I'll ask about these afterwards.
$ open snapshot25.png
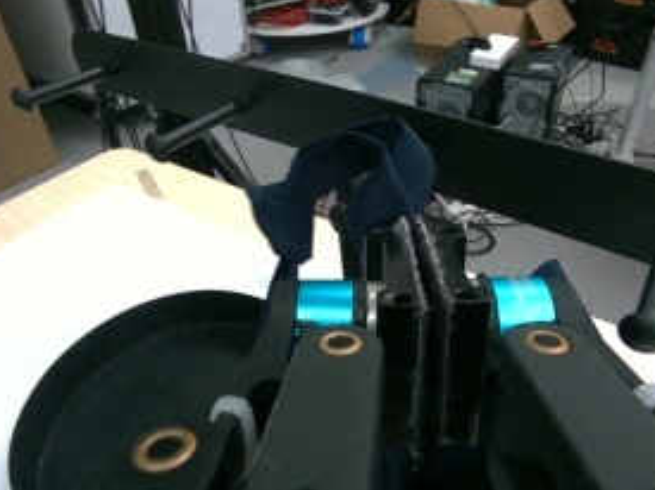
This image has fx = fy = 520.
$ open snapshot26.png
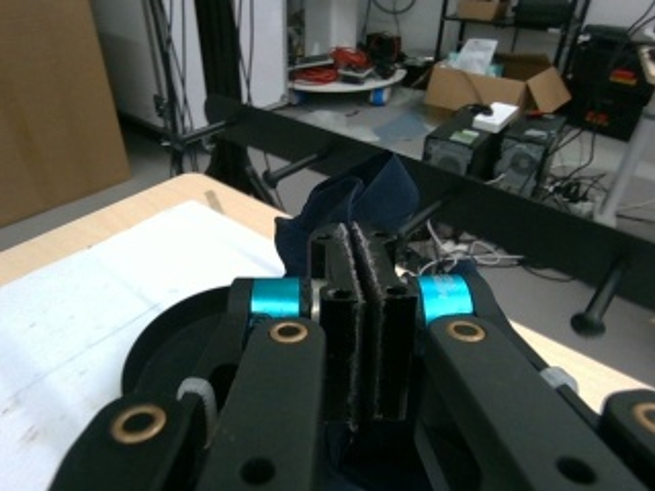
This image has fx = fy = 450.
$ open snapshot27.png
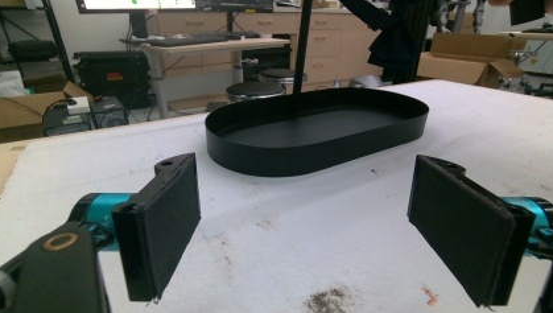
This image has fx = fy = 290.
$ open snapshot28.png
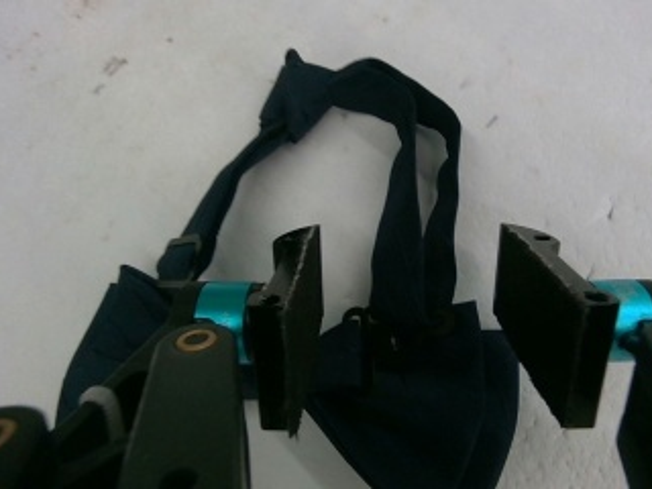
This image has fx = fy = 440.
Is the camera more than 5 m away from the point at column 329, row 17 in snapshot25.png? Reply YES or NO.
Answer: NO
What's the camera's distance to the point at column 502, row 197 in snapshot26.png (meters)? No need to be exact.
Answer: 0.17 m
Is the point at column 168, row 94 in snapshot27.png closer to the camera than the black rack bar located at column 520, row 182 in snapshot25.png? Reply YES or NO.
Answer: NO
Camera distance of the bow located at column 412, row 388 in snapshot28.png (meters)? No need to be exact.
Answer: 0.10 m
